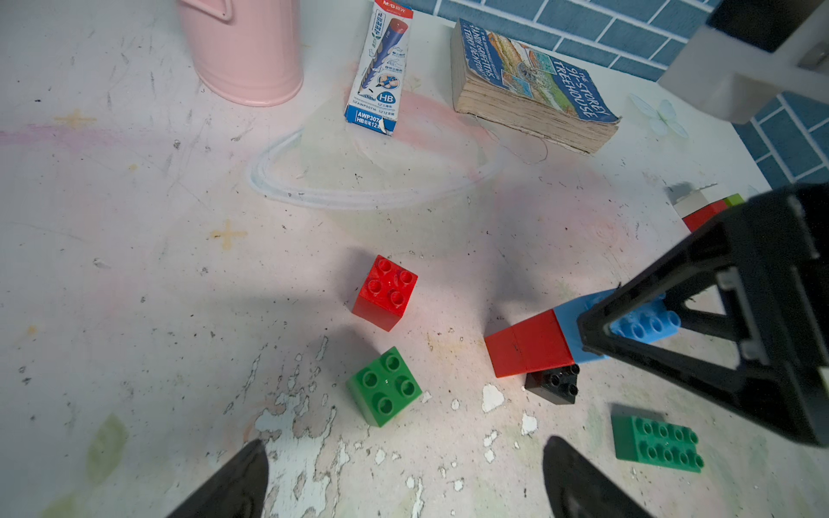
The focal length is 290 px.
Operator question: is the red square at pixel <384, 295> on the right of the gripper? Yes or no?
no
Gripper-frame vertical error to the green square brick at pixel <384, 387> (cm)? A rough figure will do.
4 centimetres down
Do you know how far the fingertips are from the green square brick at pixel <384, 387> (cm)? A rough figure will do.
8 centimetres
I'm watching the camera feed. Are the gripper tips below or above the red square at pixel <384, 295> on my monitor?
below
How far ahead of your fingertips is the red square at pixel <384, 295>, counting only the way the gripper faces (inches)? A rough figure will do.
4 inches
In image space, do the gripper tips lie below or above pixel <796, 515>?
above
